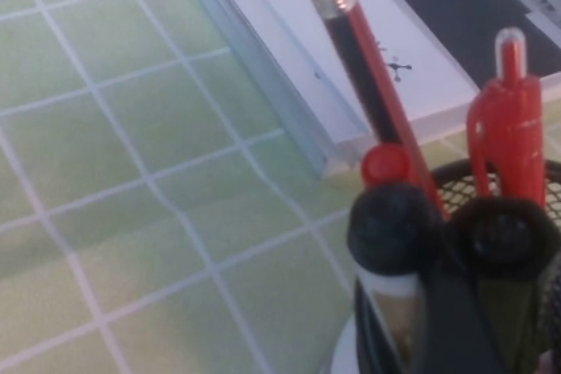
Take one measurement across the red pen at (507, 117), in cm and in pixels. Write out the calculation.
Real size ≈ 1.5 cm
Edge pixels: (467, 120), (541, 116)
Size in the image = √((541 - 467)² + (120 - 116)²) = 74 px
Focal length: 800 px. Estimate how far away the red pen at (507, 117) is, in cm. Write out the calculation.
Depth = focal length · real size / size in the image = 800 · 1.5 / 74 = 16.2 cm
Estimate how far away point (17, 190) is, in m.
0.275
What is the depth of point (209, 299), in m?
0.263
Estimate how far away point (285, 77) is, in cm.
29.9
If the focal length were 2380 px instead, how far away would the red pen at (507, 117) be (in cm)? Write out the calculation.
Depth = focal length · real size / size in the image = 2380 · 1.5 / 74 = 48.2 cm
